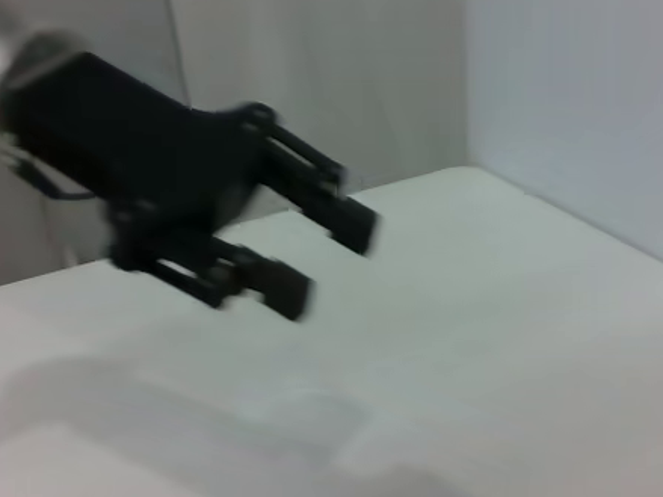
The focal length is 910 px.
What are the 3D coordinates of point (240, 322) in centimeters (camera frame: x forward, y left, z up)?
(67.2, 6.7, -5.5)

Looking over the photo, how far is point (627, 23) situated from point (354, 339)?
0.307m

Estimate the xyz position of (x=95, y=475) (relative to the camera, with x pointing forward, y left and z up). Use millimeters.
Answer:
(528, 135, -130)

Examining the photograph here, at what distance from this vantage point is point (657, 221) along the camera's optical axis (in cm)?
69.6

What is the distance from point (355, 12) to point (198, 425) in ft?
2.566

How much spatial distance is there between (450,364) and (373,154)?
0.706 metres

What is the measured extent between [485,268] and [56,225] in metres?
1.604

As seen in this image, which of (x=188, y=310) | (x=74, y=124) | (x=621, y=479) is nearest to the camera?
(x=74, y=124)

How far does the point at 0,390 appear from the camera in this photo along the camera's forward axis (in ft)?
2.019

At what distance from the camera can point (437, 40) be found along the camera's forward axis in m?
1.027

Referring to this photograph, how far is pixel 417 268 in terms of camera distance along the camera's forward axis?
72.6 centimetres

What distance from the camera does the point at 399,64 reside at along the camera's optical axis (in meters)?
1.128

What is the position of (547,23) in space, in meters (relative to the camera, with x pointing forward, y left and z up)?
(0.765, -0.179, 0.187)

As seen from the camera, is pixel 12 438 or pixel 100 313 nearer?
pixel 12 438

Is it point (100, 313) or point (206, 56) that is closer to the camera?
point (100, 313)

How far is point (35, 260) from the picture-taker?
2.135m

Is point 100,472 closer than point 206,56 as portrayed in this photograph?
Yes

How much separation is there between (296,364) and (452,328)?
113 millimetres

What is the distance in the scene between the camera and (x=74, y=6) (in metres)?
1.921

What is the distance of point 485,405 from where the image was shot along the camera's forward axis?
556 mm

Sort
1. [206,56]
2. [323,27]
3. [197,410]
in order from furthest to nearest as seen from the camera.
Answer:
1. [206,56]
2. [323,27]
3. [197,410]

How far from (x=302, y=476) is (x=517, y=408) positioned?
0.138 m

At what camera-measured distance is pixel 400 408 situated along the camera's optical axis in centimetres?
56.0
